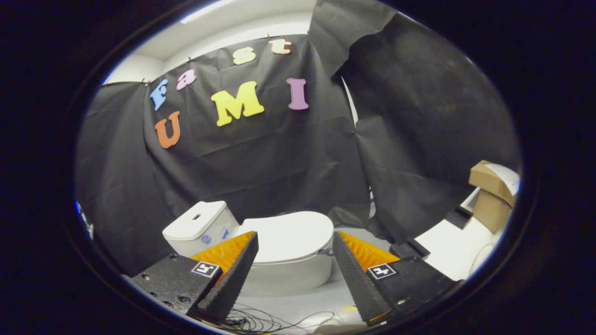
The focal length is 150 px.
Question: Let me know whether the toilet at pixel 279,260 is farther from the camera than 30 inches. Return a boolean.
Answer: False

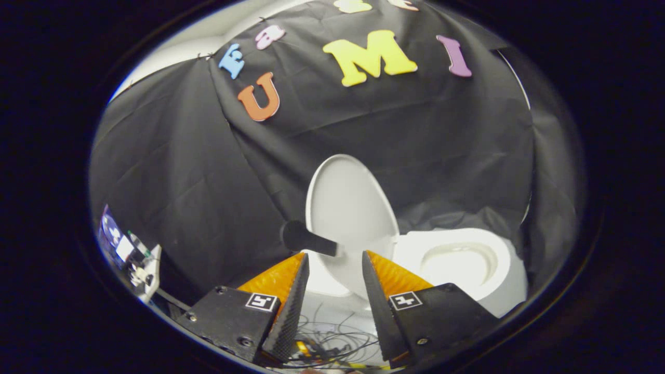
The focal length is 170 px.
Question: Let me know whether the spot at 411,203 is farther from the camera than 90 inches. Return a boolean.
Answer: False

